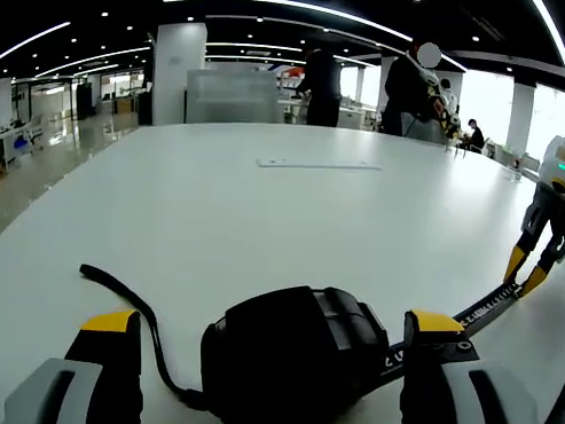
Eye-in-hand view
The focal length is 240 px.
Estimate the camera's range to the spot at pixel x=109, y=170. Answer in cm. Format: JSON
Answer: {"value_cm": 42.5}
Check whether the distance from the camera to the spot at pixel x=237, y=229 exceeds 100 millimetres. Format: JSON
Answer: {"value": true}
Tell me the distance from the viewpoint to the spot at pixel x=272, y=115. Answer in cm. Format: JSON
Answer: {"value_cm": 107.7}
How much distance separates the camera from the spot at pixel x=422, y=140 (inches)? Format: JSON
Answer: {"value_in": 48.7}
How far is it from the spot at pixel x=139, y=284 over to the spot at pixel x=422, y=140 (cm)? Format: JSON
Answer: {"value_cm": 150.3}
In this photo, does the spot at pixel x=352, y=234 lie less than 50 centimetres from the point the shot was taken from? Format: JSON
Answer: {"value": true}
